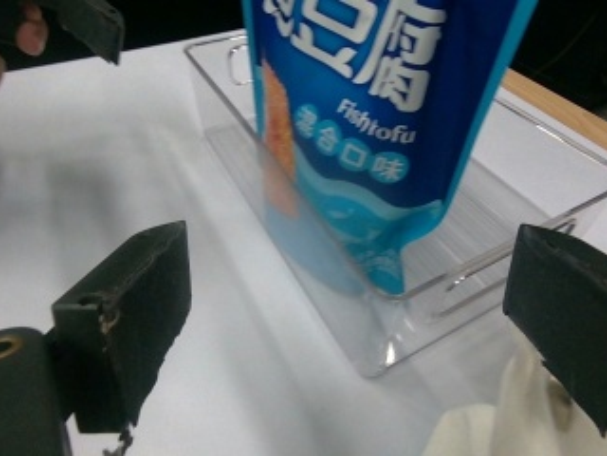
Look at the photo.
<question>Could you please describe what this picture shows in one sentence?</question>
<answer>A blue packet of fish tofu stands in a clear plastic bin on a white surface, with dark gripper jaws visible at the sides.</answer>
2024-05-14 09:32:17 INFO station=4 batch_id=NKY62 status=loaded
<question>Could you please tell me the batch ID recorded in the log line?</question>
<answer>NKY62</answer>
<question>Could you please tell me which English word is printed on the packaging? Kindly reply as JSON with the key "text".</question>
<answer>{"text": "Fishtofu"}</answer>
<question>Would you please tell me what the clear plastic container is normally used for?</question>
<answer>Holding and organising items</answer>
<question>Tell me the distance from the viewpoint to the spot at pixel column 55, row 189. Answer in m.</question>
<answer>The spot at pixel column 55, row 189 sits 0.316 meters from the camera.</answer>
